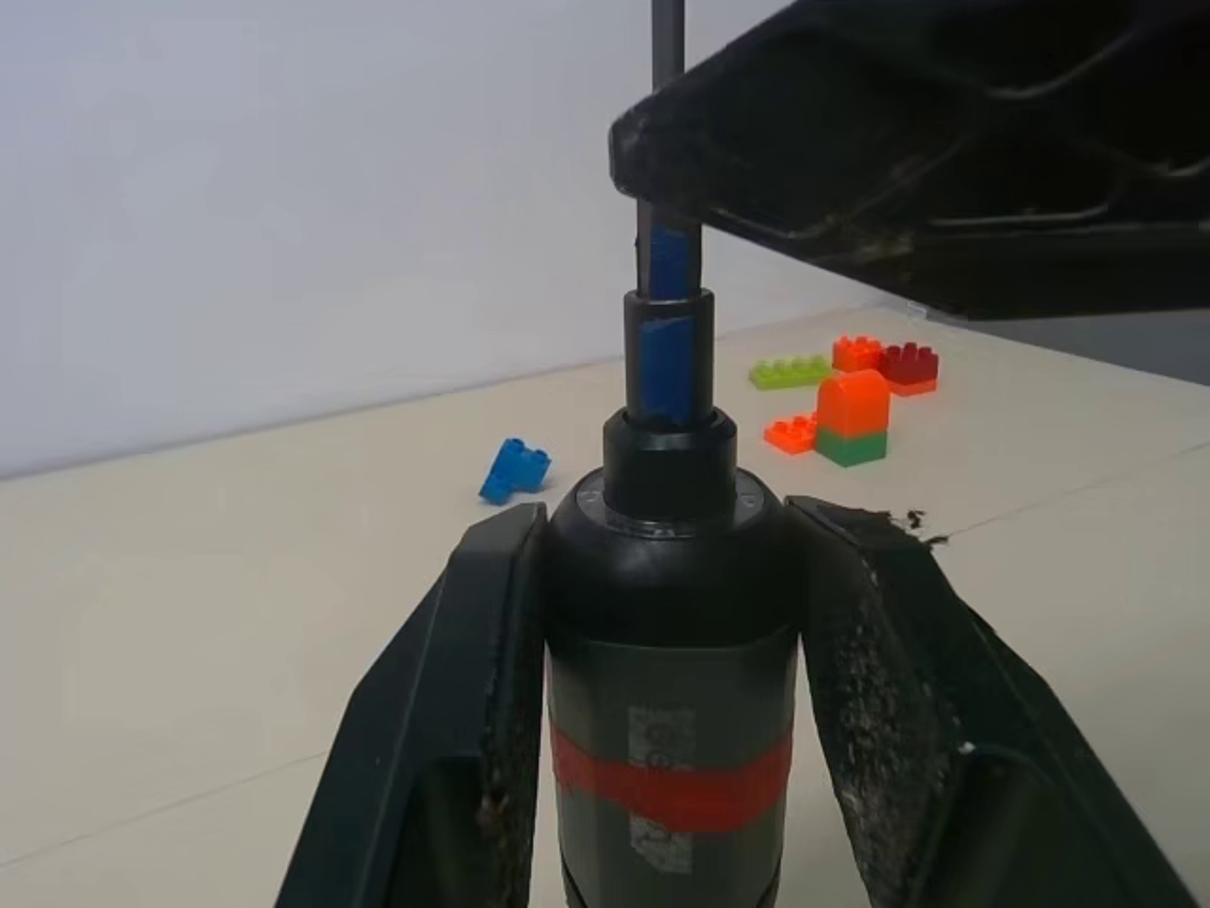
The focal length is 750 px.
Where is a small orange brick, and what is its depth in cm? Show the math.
Pixel: (791, 436)
Edges: (764, 433), (815, 433)
Span in the image = 815 − 764 = 51 px
Real span ≈ 3.3 cm
Distance = focal length × real span / span in the image = 750 × 3.3 / 51 = 48.5 cm
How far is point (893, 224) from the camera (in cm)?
6.3
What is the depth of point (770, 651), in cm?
8.6
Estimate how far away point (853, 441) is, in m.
0.452
